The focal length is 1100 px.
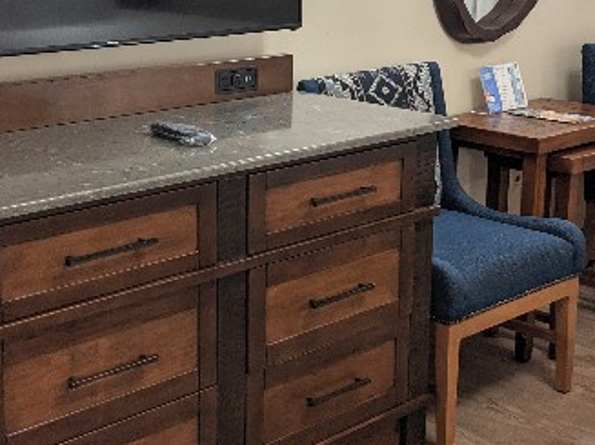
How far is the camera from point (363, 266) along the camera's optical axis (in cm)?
253

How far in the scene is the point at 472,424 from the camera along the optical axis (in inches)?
119

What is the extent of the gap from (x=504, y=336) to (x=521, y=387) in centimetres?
37

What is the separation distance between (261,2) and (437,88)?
795 mm

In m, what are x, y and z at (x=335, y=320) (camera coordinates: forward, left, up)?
(2.49, -0.09, -0.22)

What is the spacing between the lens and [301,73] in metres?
3.07

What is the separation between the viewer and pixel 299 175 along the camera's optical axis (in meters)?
2.32

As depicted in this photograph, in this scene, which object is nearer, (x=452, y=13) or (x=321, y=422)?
(x=321, y=422)

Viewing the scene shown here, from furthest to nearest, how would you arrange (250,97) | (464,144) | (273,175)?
1. (464,144)
2. (250,97)
3. (273,175)

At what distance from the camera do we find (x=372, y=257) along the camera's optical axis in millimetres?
2545

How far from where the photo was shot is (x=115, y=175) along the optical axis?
2.03 meters

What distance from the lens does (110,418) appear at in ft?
6.86

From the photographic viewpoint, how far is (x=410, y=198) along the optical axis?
2.60 metres

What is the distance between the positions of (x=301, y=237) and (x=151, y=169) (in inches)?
16.8

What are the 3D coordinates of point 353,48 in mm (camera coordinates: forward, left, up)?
(3201, -166, 513)

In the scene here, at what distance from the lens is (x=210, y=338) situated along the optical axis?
2.23 m

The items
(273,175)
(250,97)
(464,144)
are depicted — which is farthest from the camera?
(464,144)

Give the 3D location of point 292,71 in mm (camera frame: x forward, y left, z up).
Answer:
(2977, 15, 412)

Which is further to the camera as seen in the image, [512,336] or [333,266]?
[512,336]

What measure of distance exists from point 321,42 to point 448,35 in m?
0.59

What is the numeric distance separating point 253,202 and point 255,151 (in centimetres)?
10

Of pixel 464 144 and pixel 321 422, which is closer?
pixel 321 422

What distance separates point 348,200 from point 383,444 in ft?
2.19
